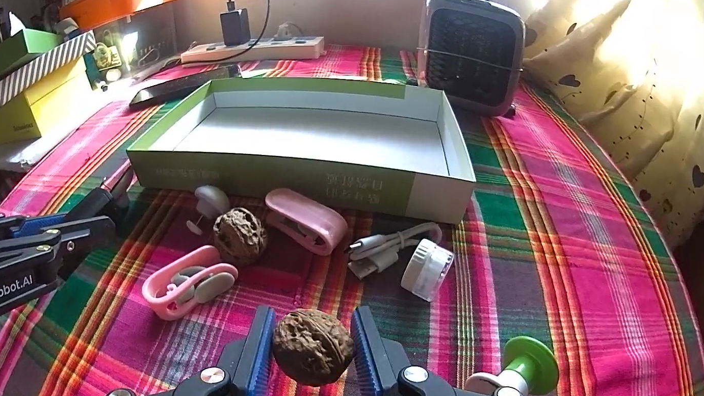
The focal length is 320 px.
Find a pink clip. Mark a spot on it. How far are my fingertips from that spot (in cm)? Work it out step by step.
Where the fingertips would meet: pixel (312, 323), depth: about 12.9 cm
Pink clip: pixel (313, 224), depth: about 16.4 cm
Forward = object depth - fingertip depth = 16.4 - 12.9 = 3.5 cm
Right of the fingertips: about 0.1 cm
Down from the fingertips: about -4.3 cm
Total distance = sqrt(forward^2 + right^2 + down^2) = sqrt(3.5^2 + 0.1^2 + (-4.3)^2) = 5.5 cm
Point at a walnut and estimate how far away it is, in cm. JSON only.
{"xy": [313, 348], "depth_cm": 10.0}
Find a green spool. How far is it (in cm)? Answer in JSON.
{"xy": [525, 355], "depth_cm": 10.3}
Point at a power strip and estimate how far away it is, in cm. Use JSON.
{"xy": [296, 47], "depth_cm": 43.6}
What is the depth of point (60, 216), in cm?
15.0
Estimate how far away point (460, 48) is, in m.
0.258
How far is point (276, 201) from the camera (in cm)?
17.3
